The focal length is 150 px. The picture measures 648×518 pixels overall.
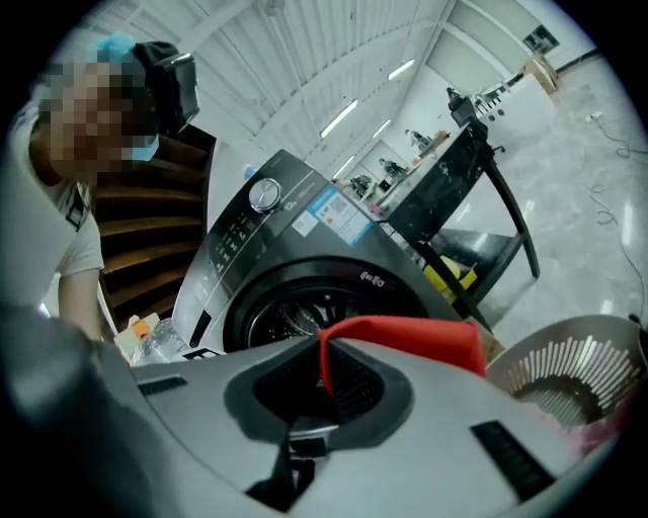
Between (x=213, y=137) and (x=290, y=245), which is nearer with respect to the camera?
(x=290, y=245)

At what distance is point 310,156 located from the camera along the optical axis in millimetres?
3377

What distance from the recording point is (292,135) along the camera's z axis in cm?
234.9

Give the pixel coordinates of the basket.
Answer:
(577,369)

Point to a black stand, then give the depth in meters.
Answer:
[437,190], 0.370 meters

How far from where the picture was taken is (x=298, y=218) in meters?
0.267

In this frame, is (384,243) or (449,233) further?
(449,233)

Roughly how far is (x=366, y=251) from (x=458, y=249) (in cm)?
81.2

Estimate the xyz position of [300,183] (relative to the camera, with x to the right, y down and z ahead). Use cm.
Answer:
(-5.0, -14.6, 26.8)

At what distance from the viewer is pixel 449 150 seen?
332 mm

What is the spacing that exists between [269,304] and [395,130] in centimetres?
653.2

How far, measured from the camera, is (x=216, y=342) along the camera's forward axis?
298 mm

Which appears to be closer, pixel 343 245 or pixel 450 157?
pixel 343 245

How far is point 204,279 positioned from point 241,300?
0.101 m

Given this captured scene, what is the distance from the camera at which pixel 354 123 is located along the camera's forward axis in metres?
3.411

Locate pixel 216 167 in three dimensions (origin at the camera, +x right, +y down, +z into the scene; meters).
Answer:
(-1.284, -1.087, 1.381)

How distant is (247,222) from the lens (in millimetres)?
269

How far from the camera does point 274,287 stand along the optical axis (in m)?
0.291

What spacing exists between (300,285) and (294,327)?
0.106 m
